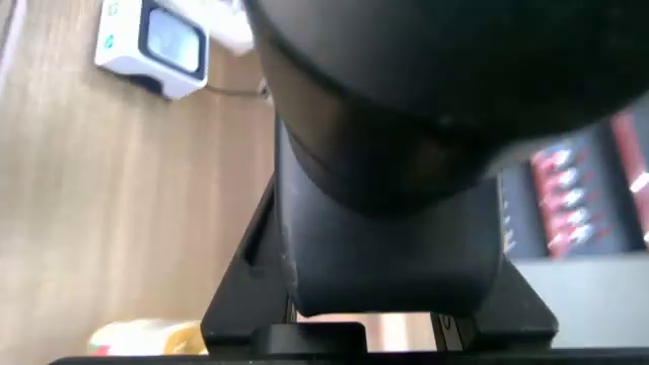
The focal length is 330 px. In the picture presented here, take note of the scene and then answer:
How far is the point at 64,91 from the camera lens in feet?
1.177

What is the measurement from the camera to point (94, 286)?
357 millimetres

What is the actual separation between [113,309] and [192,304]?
11.8 cm

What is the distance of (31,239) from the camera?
0.312m

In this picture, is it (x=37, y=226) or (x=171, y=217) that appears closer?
(x=37, y=226)

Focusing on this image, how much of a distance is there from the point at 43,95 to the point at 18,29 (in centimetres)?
6.6

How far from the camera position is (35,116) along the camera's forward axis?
0.332 metres

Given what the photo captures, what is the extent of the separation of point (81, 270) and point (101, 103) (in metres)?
0.194

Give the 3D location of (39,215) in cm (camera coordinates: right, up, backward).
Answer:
(-27.6, -3.7, -32.1)

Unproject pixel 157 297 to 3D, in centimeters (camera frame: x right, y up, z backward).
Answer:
(-21.1, -15.5, -42.3)

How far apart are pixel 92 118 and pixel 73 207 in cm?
10.7

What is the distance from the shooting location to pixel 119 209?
0.394 m

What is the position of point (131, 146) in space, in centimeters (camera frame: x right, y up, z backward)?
(-24.3, 4.0, -42.2)

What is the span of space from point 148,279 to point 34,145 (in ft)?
0.639

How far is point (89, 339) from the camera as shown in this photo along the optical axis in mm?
342

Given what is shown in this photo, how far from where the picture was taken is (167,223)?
0.456 metres

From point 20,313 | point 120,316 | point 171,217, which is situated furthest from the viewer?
point 171,217

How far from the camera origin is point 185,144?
50.8 centimetres

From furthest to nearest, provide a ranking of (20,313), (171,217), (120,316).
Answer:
(171,217)
(120,316)
(20,313)

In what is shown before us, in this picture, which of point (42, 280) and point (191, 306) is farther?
point (191, 306)

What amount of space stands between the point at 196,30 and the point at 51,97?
0.654ft

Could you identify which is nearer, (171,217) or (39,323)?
(39,323)

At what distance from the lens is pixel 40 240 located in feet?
1.042
